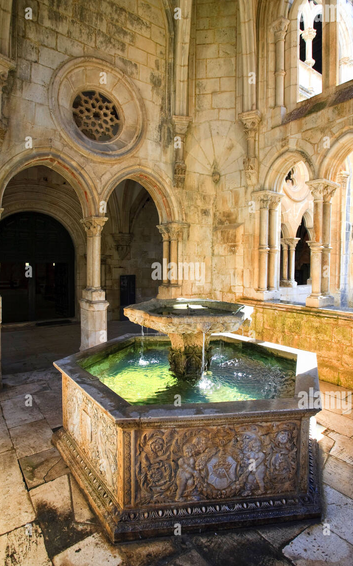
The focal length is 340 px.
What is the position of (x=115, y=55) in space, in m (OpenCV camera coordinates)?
(-1.02, -3.81, 5.92)

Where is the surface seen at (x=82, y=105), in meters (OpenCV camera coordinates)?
(-1.57, -2.96, 5.86)

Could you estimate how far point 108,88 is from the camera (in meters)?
5.88

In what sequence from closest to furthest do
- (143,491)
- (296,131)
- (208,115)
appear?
(143,491) → (296,131) → (208,115)

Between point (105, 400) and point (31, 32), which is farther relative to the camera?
point (31, 32)

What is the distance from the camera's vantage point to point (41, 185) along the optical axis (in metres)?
8.72

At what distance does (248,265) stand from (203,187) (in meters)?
1.85

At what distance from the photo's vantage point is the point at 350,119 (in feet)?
15.8

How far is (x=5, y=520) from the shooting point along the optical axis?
7.27 feet

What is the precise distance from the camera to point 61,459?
292 centimetres

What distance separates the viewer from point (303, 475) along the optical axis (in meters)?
2.31

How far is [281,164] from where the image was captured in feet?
19.9

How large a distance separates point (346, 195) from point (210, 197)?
3734 mm

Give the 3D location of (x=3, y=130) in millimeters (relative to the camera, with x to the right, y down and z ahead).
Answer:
(-2217, -1957, 4503)

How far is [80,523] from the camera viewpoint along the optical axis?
7.13 ft

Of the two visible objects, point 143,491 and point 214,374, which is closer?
point 143,491

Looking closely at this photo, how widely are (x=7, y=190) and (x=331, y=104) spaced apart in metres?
7.03

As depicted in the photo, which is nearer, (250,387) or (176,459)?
(176,459)

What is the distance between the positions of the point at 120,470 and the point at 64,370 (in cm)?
107

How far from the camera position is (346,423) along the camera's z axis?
3.65m

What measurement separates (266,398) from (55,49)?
5.59 meters

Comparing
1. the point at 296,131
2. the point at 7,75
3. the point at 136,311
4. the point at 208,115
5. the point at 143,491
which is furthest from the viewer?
the point at 208,115

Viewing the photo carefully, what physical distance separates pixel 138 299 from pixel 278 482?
9106 millimetres
